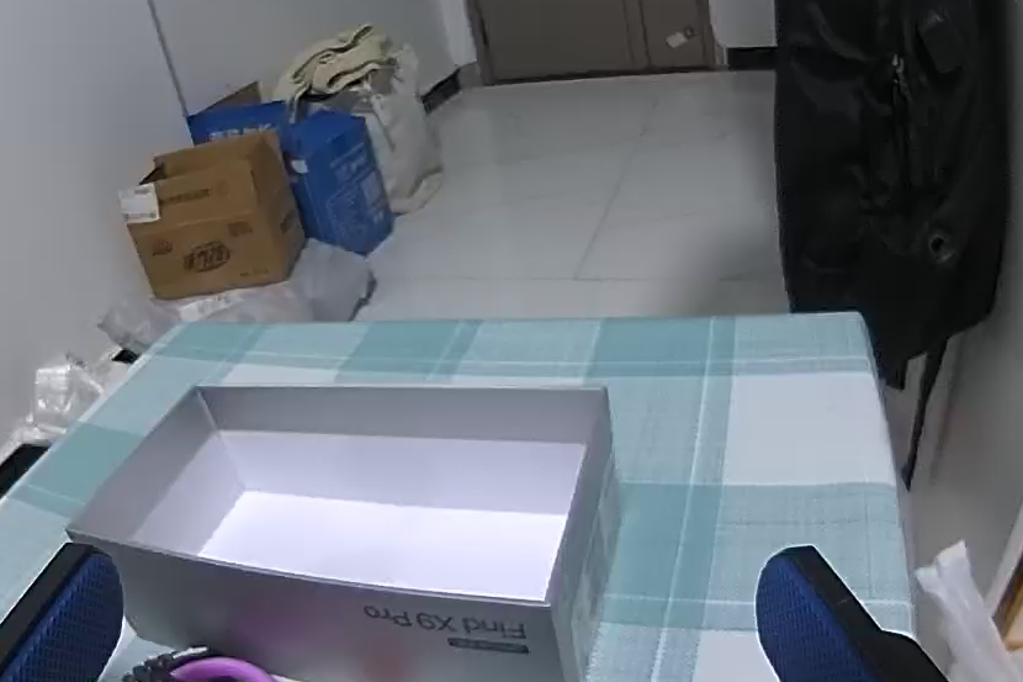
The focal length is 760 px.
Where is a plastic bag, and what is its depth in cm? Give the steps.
Pixel: (330, 281)
Endpoints: (108, 314), (371, 274)
Apparent size = √((371 − 108)² + (314 − 274)²) = 266 px
Actual size ≈ 48.3 cm
Depth = focal length × actual size / apparent size = 760 × 48.3 / 266 = 138.0 cm
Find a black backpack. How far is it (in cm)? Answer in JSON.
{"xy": [891, 37], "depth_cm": 37.5}
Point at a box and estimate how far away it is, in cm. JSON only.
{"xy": [406, 543], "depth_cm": 29.8}
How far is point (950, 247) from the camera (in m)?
0.407
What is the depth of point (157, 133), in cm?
136.7
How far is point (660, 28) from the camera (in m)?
2.320
